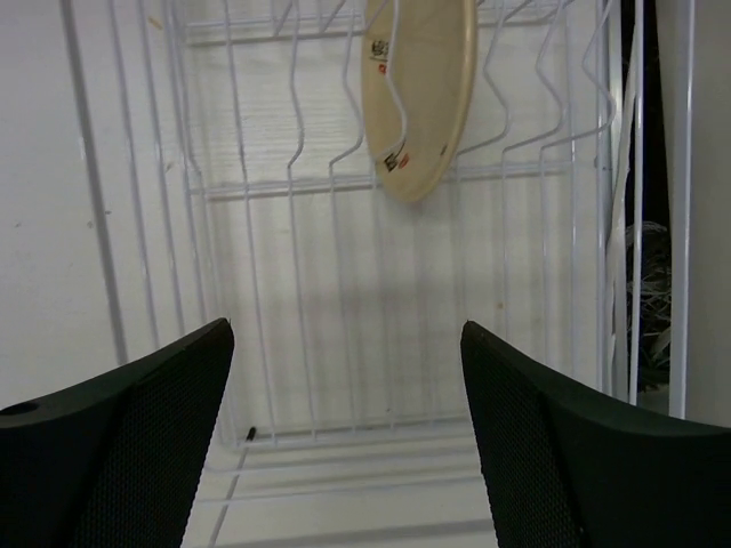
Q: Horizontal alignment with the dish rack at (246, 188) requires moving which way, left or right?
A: Left
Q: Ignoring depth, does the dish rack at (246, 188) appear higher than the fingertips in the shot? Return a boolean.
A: True
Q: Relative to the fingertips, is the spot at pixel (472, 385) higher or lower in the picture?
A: Lower
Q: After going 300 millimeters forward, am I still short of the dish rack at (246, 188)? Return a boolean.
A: False
